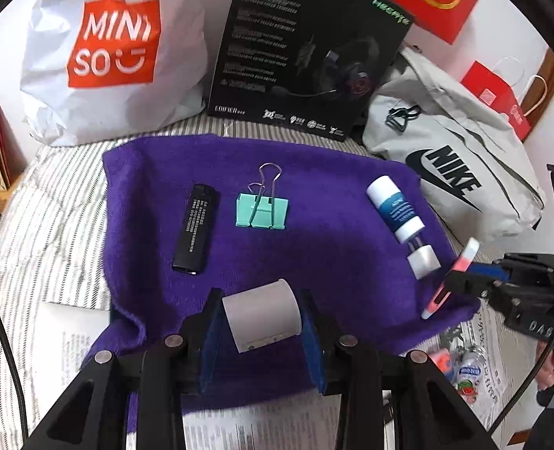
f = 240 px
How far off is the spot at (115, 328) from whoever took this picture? 9.7 cm
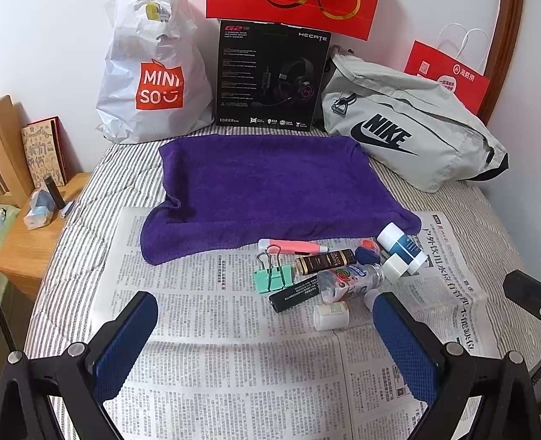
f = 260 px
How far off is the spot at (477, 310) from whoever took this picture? 27.9 cm
